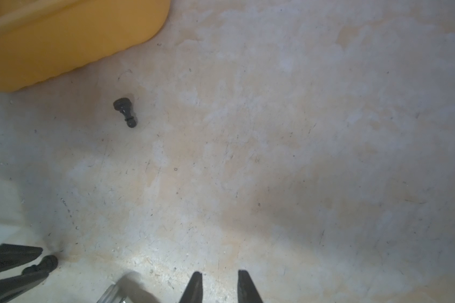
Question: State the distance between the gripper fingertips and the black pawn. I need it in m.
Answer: Distance is 0.155 m.

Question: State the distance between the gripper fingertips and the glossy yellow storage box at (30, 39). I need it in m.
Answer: Distance is 0.200 m.

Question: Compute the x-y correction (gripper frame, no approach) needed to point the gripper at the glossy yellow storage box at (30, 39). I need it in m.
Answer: Move 0.140 m to the left and 0.107 m up.

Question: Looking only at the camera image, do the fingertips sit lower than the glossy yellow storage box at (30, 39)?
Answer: Yes.

